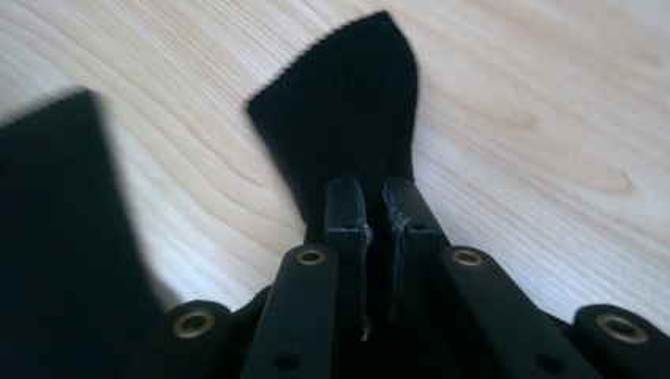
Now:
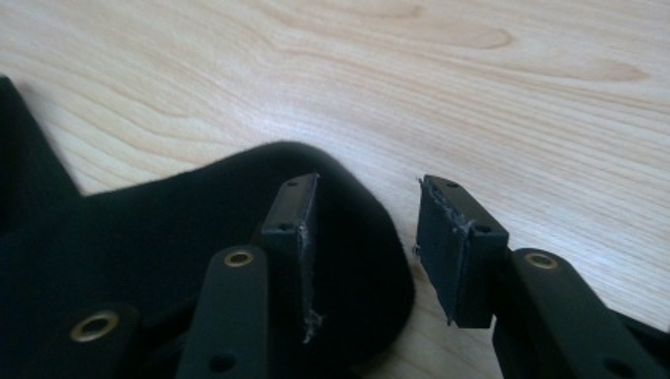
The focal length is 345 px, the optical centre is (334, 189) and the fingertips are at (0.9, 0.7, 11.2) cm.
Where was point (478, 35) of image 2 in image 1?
[595, 173]
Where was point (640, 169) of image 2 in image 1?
out of view
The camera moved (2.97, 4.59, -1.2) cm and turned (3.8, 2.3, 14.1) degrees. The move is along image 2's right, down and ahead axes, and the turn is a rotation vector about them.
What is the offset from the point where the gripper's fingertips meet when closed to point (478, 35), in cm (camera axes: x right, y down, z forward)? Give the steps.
Match in image 1: (595, 173)
Lens distortion: small
Corrected for the turn = (595, 173) rotated by (-3.8, -2.3, -14.1) degrees = (564, 137)
Parallax in y = 137 - 35 = 102 px
Pixels from centre = 137 - 189 = -52 px
Depth = (focal length * move down - pixels from centre * move ahead) / parallax = (345 * 4.59 - (-52) * (-1.2)) / 102 = (1583.55 - 62.4) / 102 = 1521.15 / 102 = 14.9 cm
Right of the camera = (x - centre x) * depth / focal length = (478 - 334) * 14.9 / 345 = 6.2 cm
Down from the camera = (y - centre y) * depth / focal length = (35 - 189) * 14.9 / 345 = -6.7 cm
From the fingertips = (right, down, depth) - fingertips = (6.2, -6.7, 14.9) - (0.9, 0.7, 11.2) = (5.3, -7.4, 3.7) cm
Is that point where the fingertips would close? no
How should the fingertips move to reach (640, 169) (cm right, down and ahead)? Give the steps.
Match in image 1: out of view, so can't triangulate
Estimated depth: about 11.9 cm
Right of the camera = (x - centre x) * depth / focal length = (640 - 334) * 11.9 / 345 = 10.6 cm
Down from the camera = (y - centre y) * depth / focal length = (169 - 189) * 11.9 / 345 = -0.7 cm
From the fingertips = (right, down, depth) - fingertips = (10.6, -0.7, 11.9) - (0.9, 0.7, 11.2) = (9.7, -1.4, 0.7) cm
Is that point where the fingertips would close? no
